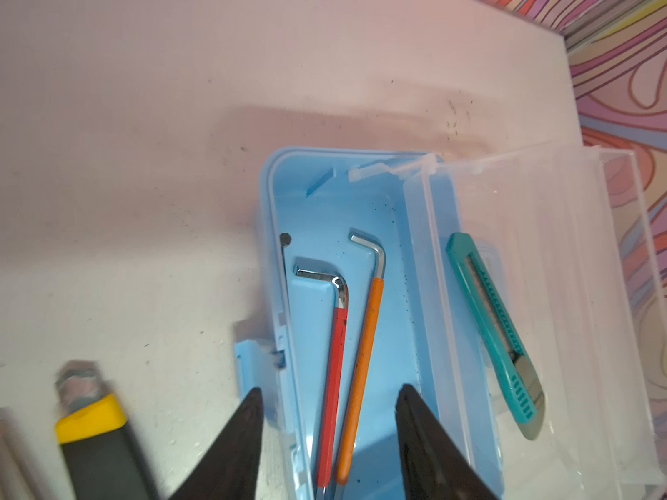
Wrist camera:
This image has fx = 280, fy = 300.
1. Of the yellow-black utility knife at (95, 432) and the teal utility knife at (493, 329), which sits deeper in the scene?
teal utility knife
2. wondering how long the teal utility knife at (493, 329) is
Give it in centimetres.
15.6
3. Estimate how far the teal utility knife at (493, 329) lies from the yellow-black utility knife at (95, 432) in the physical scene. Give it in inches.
10.4
